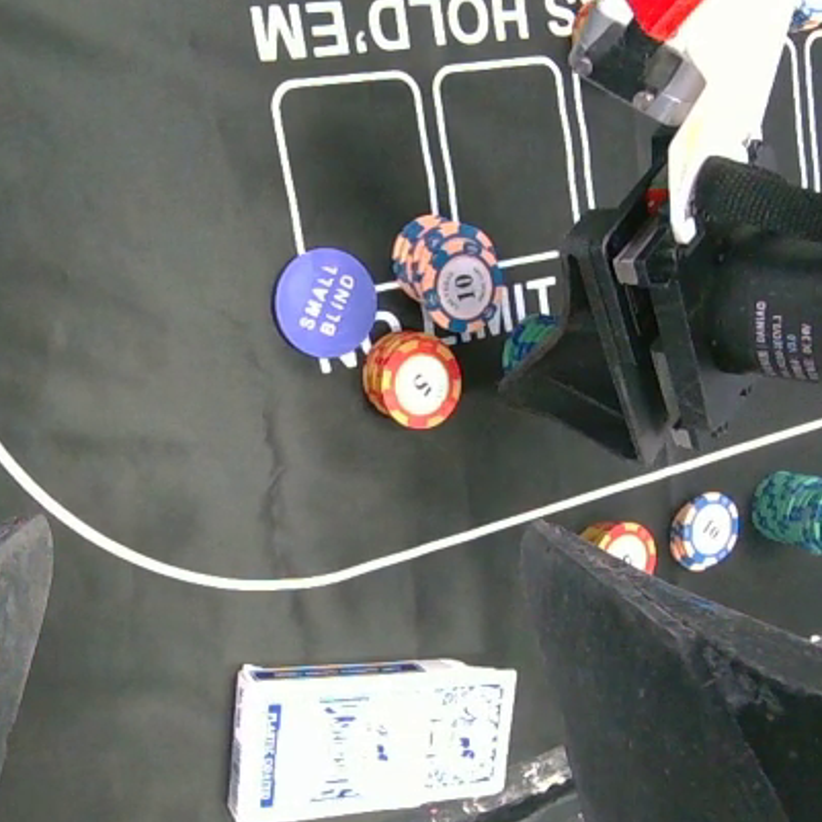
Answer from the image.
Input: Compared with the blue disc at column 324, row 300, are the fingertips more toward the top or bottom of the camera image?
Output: bottom
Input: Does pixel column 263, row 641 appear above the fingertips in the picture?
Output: no
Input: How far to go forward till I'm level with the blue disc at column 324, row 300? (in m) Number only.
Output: 0.191
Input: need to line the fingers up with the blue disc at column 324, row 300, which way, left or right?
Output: right
